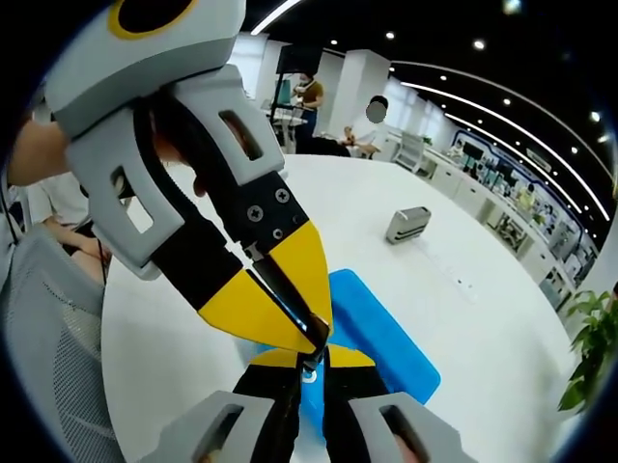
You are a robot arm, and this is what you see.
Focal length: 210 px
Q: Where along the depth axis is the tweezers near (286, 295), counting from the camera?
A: approximately 8 centimetres
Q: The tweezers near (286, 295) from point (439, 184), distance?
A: approximately 255 centimetres
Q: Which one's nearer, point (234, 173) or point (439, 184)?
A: point (234, 173)
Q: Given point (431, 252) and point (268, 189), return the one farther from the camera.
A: point (431, 252)
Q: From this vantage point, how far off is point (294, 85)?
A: approximately 140 centimetres
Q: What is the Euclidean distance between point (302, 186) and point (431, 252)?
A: approximately 35 centimetres
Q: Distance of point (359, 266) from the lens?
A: approximately 32 centimetres
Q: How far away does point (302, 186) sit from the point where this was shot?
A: approximately 51 centimetres
